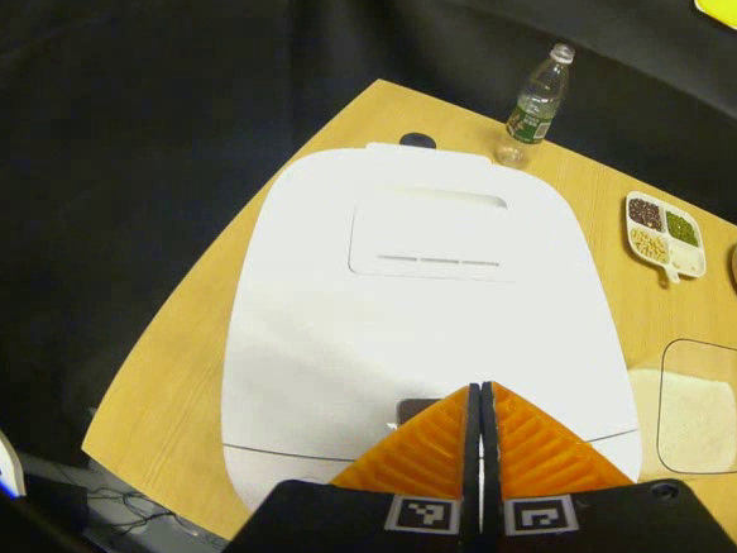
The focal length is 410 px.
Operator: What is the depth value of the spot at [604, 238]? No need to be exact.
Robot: 45 centimetres
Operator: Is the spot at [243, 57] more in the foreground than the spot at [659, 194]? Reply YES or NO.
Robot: NO
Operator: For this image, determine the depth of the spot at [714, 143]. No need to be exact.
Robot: 47 centimetres
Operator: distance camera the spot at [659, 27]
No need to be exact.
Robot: 37 centimetres
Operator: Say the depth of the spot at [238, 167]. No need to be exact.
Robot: 77 centimetres
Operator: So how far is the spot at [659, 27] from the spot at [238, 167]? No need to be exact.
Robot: 82 centimetres
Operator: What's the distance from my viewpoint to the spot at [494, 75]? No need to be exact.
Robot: 55 centimetres
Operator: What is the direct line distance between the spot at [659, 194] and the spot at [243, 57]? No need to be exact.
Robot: 75 centimetres
